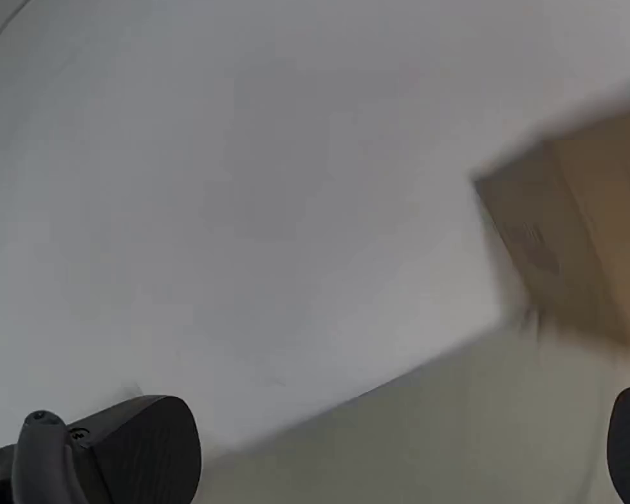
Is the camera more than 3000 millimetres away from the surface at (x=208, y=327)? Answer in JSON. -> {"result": false}
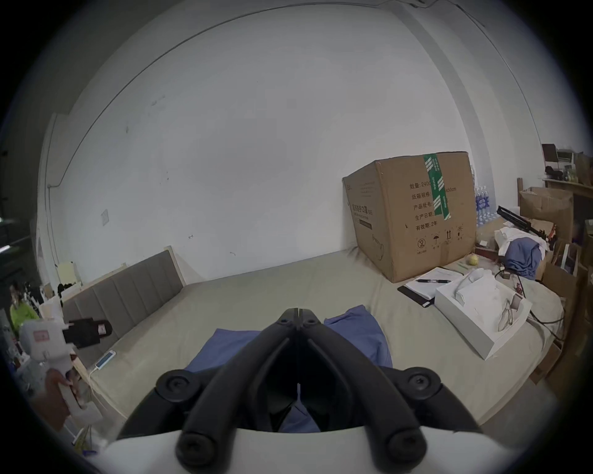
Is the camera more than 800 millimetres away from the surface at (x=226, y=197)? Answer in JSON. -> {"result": true}
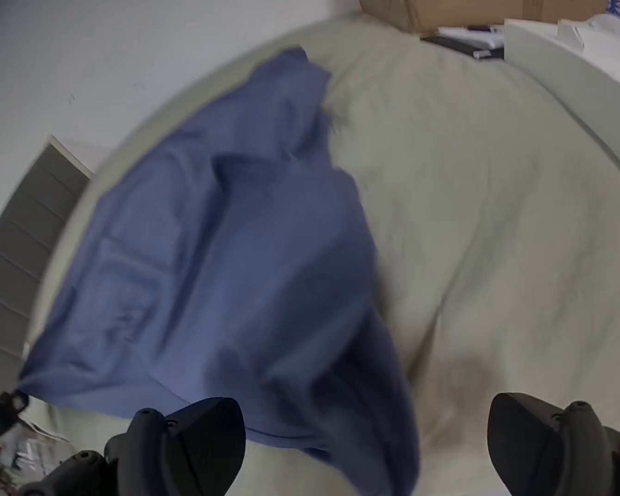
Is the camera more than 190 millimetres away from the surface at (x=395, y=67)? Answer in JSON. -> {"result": true}
